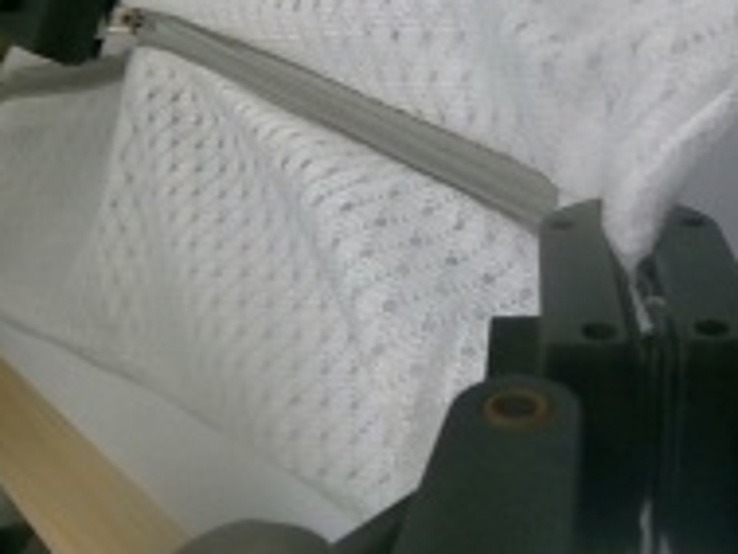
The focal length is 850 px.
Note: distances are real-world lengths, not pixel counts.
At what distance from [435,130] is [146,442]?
138 mm

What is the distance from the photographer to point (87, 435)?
0.953ft

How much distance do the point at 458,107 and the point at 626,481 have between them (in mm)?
117

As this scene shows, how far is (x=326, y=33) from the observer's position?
212 millimetres

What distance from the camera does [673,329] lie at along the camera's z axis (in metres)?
0.078

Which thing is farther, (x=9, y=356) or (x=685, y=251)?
(x=9, y=356)

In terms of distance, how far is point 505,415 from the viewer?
0.239 feet

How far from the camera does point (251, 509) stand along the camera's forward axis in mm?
225

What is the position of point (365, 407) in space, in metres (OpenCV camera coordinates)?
(0.000, 0.027, 0.184)

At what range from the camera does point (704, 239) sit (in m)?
0.095

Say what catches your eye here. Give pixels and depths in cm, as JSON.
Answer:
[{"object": "zipper", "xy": [349, 115], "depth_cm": 19.9}]

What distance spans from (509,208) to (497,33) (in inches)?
1.63

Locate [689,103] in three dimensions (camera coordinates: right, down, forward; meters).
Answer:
(0.045, -0.025, 0.113)

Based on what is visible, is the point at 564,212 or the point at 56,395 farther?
the point at 56,395

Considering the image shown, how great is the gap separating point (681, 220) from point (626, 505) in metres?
0.042

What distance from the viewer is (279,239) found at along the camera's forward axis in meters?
0.206

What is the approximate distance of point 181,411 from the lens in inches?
10.14

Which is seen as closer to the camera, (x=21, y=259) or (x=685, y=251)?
(x=685, y=251)
